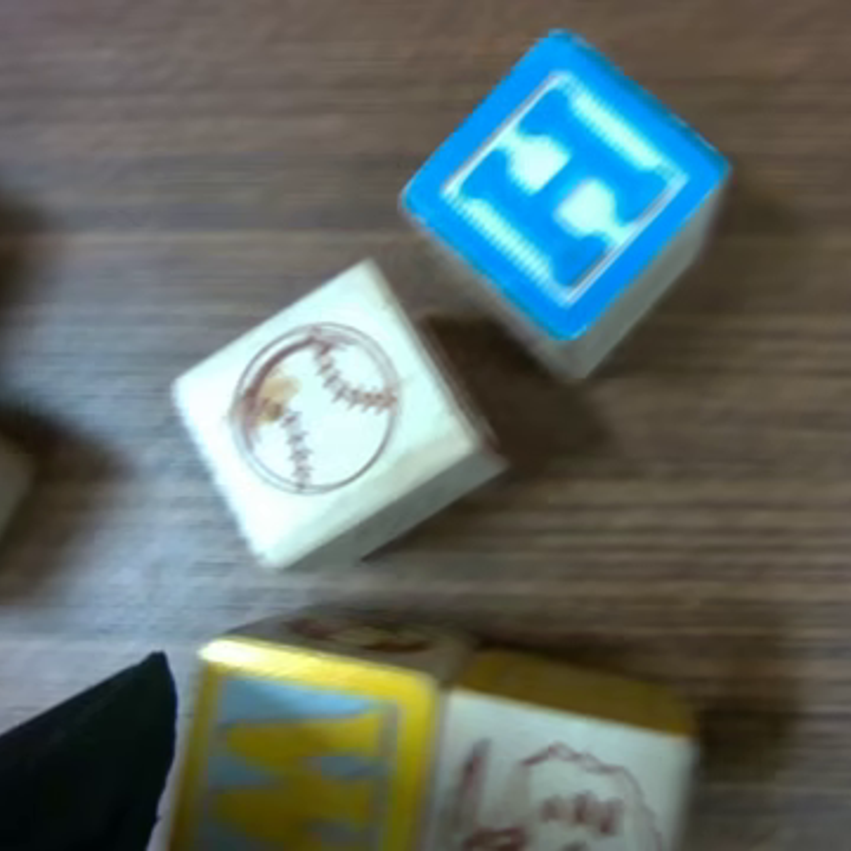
My fingers reach the pale bird-marked cube at 561,197 once I move 3 millimeters to the right, 57 millimeters up and 28 millimeters forward.
